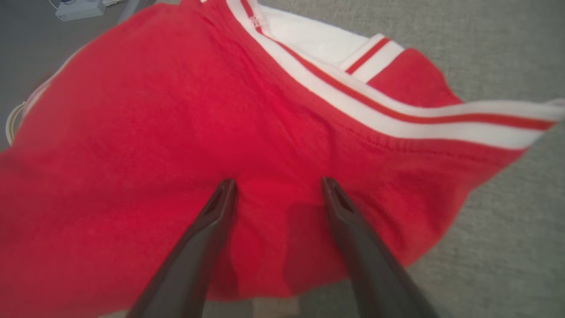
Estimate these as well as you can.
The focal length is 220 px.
Operator: What's the depth of the spot at pixel 486,221 in this frame?
(a) 1.7 cm (b) 7.7 cm (c) 16.4 cm (d) 3.6 cm
Robot: b
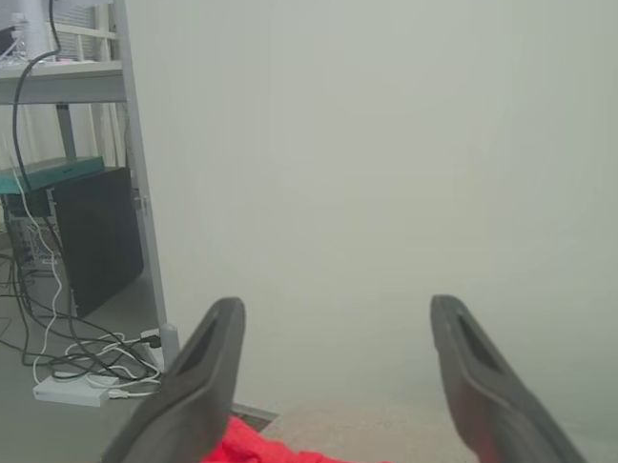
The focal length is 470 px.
Operator: What's the depth of the spot at pixel 85,372 in this frame?
(a) 269.6 cm (b) 125.1 cm
Robot: b
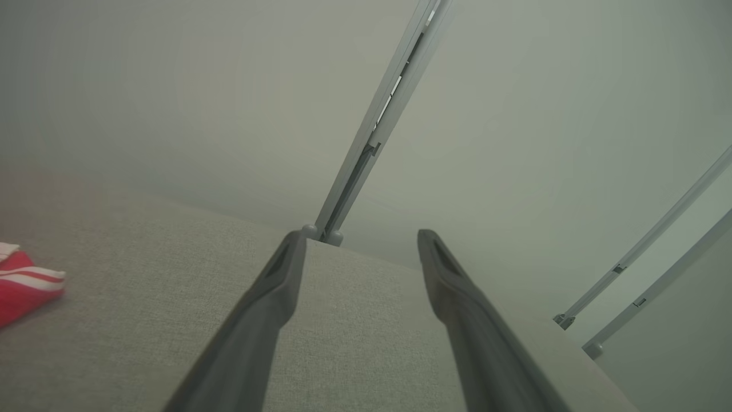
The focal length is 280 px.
Operator: What's the depth of the spot at pixel 132,129 in this frame?
(a) 22.3 cm (b) 55.7 cm (c) 35.3 cm (d) 14.1 cm
Robot: b
